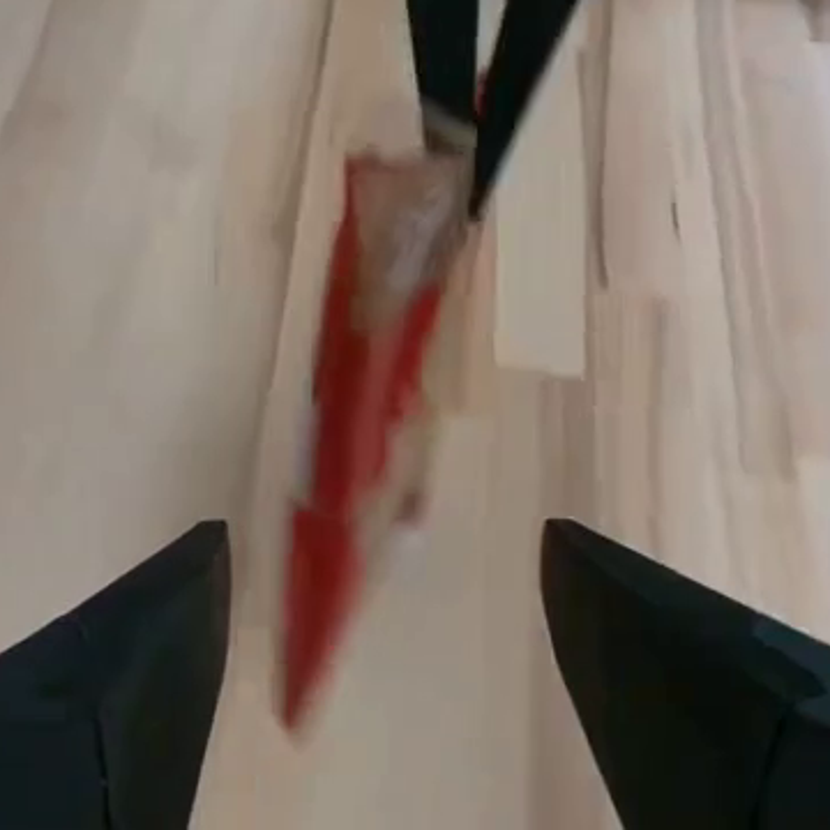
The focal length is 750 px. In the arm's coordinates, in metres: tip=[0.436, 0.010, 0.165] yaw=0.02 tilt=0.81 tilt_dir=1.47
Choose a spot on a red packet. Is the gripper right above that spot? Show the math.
Red packet: pixel (404, 220)
Spot straight below the gripper: (291, 680)
Offset right in the image ~ 0.004 m
Offset up in the image ~ 0.063 m
Image right, in the arm's axes = (cos(yaw), sin(yaw)) = (cos(0.02), sin(0.02)) = (1.000, 0.020)
Image up, in the arm's axes = (-sin(yaw), cos(yaw)) = (-0.020, 1.000)
Move = offset right * image right + offset up * image up = 0.004 * (1.000, 0.020) + 0.063 * (-0.020, 1.000) = (0.003, 0.063) m
Goal = tip + move = (0.436, 0.010) + (0.003, 0.063) = (0.439, 0.073) m
Distance to move = sqrt(0.003**2 + 0.063**2) = 0.063 m
Lined up (within 0.02 m)? 0.063 >= 0.02, so no
